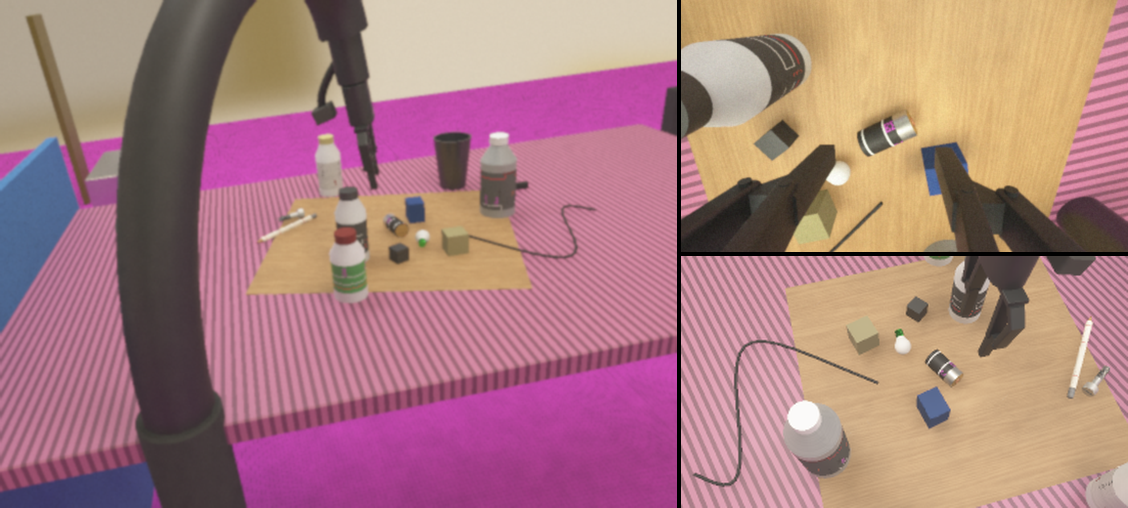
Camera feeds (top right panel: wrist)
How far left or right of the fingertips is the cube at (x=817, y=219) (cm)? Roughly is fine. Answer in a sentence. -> The horizontal offset in the image from the tool tip to the cube at (x=817, y=219) is 7 cm left.
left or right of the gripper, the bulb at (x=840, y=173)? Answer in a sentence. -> The lateral correction needed for the bulb at (x=840, y=173) is to the left.
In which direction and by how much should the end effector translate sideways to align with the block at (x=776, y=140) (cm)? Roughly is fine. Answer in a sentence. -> Taken left-right from the claw, the block at (x=776, y=140) is located 10 cm left.
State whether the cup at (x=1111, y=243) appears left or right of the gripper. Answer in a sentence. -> To center on the cup at (x=1111, y=243), the arm must translate right.
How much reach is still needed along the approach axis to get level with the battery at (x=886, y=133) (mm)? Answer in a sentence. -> Measured along the approach axis, the fingertips are short of the battery at (x=886, y=133) by 71 mm.
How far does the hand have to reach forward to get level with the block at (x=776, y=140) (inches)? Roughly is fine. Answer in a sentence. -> To be level with the block at (x=776, y=140), the gripper must still advance 3 in.
